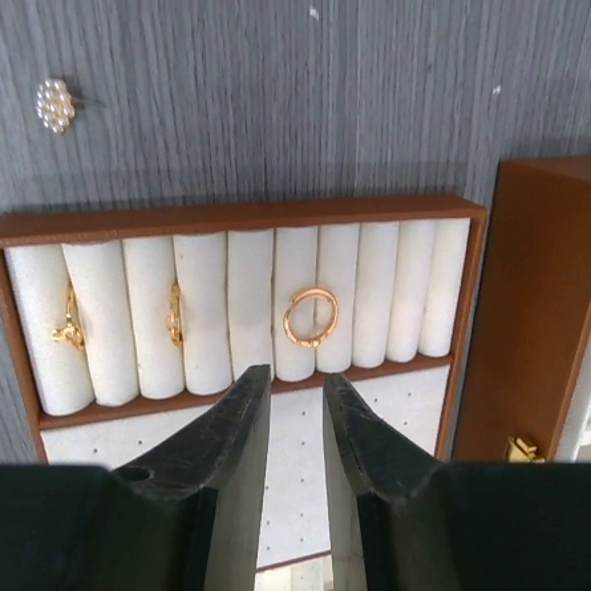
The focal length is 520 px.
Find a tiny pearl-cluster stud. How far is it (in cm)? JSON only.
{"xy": [55, 102], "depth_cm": 13.9}
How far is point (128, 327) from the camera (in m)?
0.16
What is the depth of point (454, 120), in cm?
18.5
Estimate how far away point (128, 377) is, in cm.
16.7
